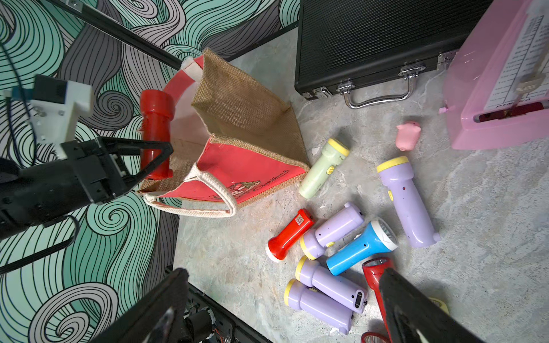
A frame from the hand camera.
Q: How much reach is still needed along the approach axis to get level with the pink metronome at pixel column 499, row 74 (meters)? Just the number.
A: 0.130
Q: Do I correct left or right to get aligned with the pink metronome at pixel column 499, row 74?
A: right
